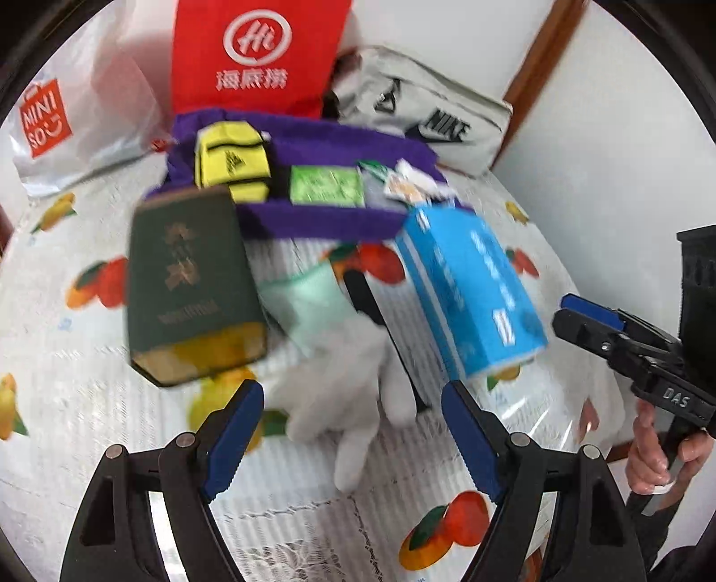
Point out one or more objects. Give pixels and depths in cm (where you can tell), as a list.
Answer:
- green tissue pack (325, 186): 24.5 cm
- white plastic bag (76, 121)
- purple towel (322, 220): 23.1 cm
- white glove (345, 394): 15.0 cm
- red paper bag (255, 54)
- mint cloth (309, 296): 21.5 cm

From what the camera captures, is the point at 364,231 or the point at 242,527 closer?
the point at 242,527

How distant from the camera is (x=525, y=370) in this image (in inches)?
9.54

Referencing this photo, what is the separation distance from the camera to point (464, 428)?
0.288ft

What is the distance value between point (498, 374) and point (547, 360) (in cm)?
9.5

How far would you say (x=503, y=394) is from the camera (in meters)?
0.220

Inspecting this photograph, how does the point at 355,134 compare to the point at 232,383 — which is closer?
the point at 232,383

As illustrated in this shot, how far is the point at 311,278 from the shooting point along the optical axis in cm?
21.8

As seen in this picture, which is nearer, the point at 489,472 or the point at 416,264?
the point at 489,472

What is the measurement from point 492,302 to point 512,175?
0.623 metres

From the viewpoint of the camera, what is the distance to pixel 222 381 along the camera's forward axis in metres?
0.165

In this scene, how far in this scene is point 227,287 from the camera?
0.431 feet

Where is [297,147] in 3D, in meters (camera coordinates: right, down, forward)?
(-0.075, -0.222, 0.320)

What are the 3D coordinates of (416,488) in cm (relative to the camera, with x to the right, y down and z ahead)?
(4.5, 12.5, 16.1)

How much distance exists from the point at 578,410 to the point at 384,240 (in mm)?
316

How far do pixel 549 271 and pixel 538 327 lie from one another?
0.252 meters

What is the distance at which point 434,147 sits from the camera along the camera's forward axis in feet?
1.264

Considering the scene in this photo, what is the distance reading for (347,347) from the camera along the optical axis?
0.165 meters
